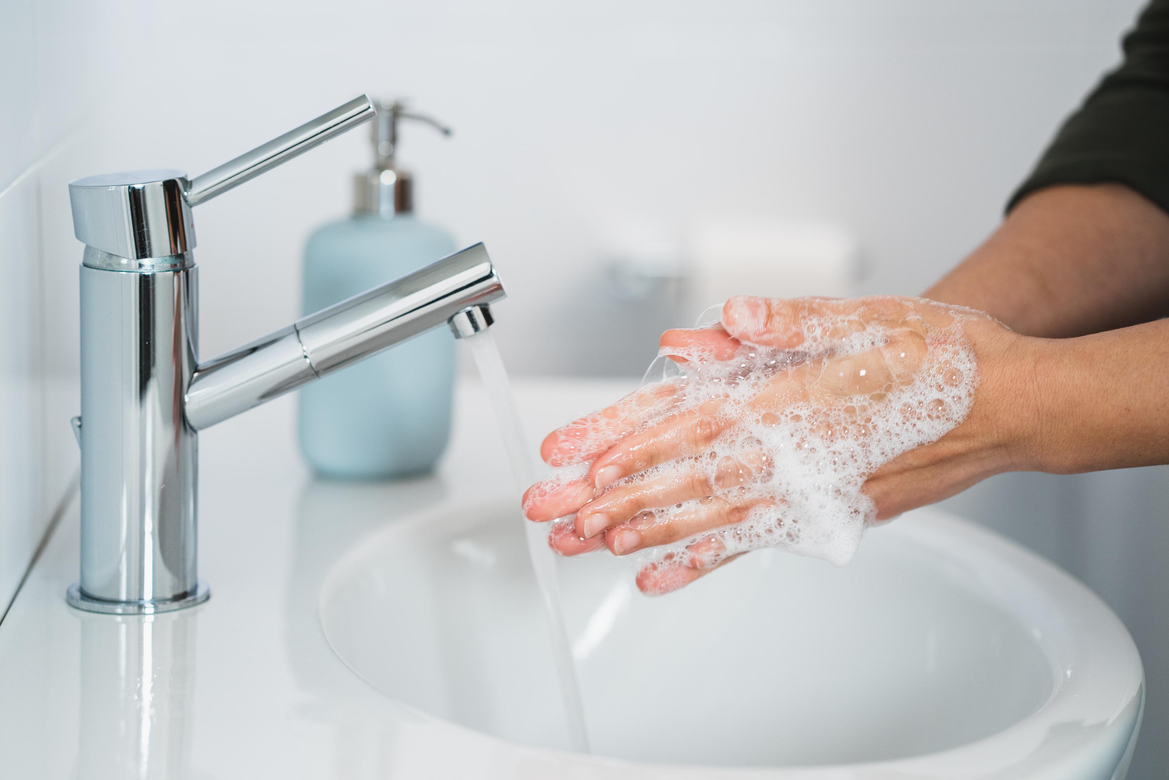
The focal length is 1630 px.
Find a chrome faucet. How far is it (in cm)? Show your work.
Location: (193, 391)
Edges: (67, 594), (372, 107)
Size in pixels = √((372 - 67)² + (594 - 107)²) = 575 px
Actual size ≈ 20.3 cm
Depth = focal length × actual size / size in pixels = 1630 × 20.3 / 575 = 57.5 cm
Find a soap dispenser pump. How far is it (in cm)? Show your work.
Location: (400, 378)
Edges: (375, 476), (386, 101)
Size in pixels = √((386 - 375)² + (476 - 101)²) = 375 px
Actual size ≈ 17.0 cm
Depth = focal length × actual size / size in pixels = 1630 × 17.0 / 375 = 73.9 cm
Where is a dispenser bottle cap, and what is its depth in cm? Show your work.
Location: (385, 172)
Edges: (379, 215), (401, 101)
Size in pixels = √((401 - 379)² + (215 - 101)²) = 116 px
Actual size ≈ 5.3 cm
Depth = focal length × actual size / size in pixels = 1630 × 5.3 / 116 = 74.5 cm
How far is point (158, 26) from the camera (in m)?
0.973
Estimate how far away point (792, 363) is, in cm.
62.0
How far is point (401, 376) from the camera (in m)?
0.736
